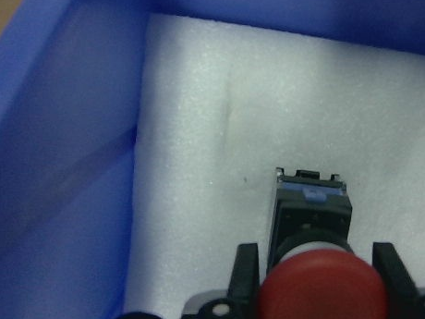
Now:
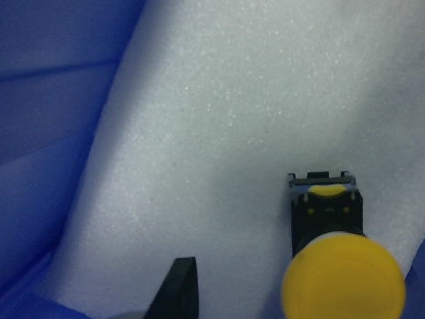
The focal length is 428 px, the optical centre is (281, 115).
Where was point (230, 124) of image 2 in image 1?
out of view
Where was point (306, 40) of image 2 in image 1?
hidden
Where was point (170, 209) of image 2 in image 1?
out of view
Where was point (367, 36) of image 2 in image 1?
hidden
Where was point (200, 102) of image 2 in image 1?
hidden
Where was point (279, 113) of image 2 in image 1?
hidden
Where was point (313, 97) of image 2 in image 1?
hidden
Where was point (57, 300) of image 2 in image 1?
out of view
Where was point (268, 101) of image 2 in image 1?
hidden
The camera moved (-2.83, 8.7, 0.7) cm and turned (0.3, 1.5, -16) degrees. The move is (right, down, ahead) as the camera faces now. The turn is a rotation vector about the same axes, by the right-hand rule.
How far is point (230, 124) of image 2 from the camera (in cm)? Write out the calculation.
Same point in image 1: out of view, so can't triangulate
Depth ≈ 19.7 cm
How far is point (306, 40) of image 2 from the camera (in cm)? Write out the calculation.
Same point in image 1: hidden, so can't triangulate
Depth ≈ 19.2 cm
